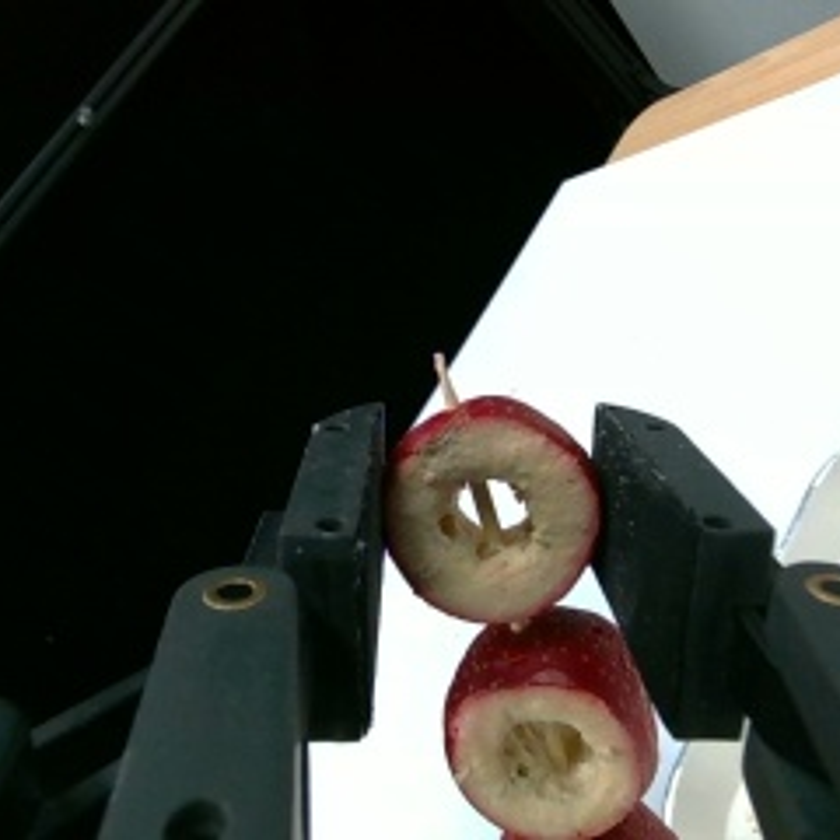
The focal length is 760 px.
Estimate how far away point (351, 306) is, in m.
1.214
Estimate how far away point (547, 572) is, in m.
0.080
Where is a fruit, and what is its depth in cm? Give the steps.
Position in the image: (491, 568)
Opposite edges: (388, 459), (589, 559)
Span in the image = √((589 - 388)² + (559 - 459)²) = 225 px
Actual span ≈ 2.4 cm
Distance from the camera = focal length · actual span / span in the image = 760 · 2.4 / 225 = 8.1 cm
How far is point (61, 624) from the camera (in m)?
1.052
